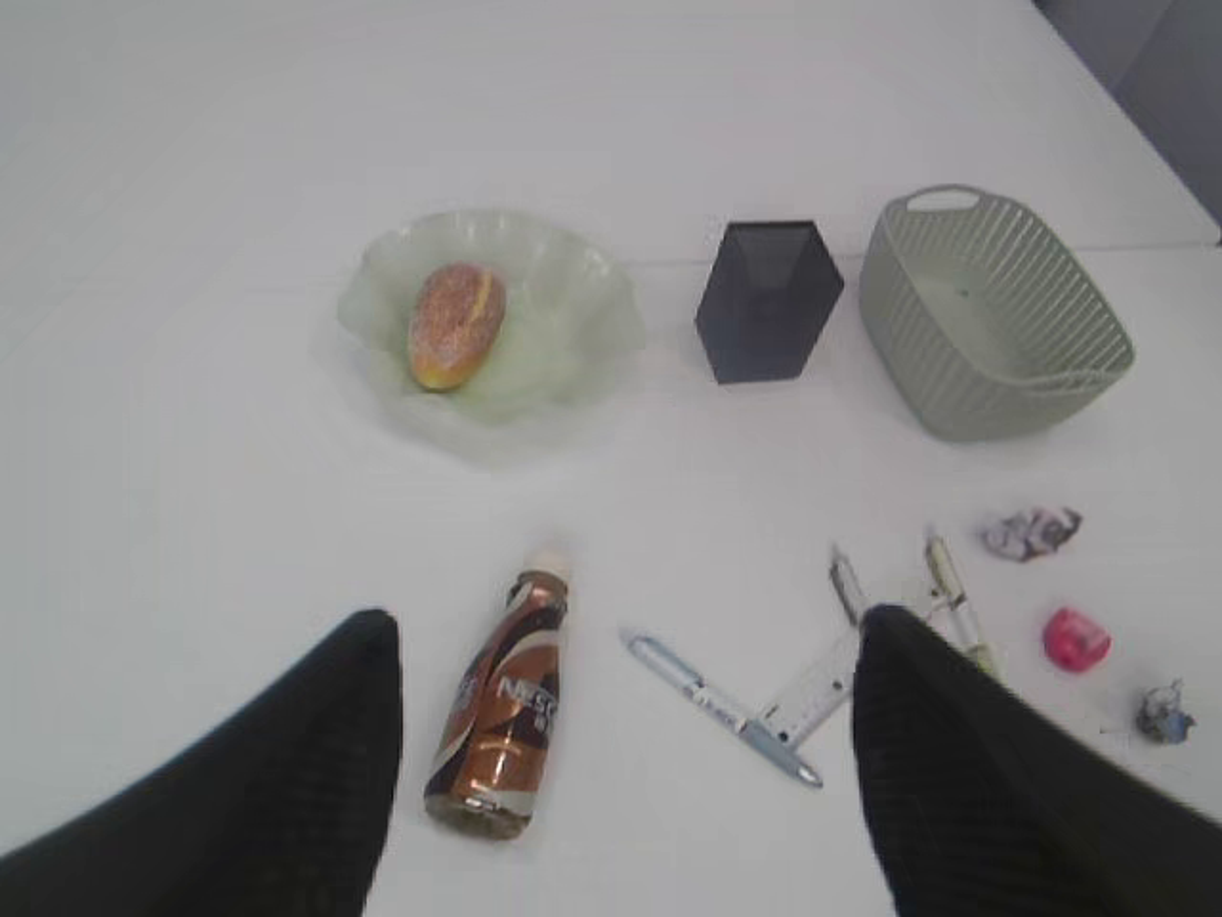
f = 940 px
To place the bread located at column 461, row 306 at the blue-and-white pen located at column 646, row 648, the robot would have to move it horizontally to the right in the image.
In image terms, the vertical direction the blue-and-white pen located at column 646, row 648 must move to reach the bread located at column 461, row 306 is up.
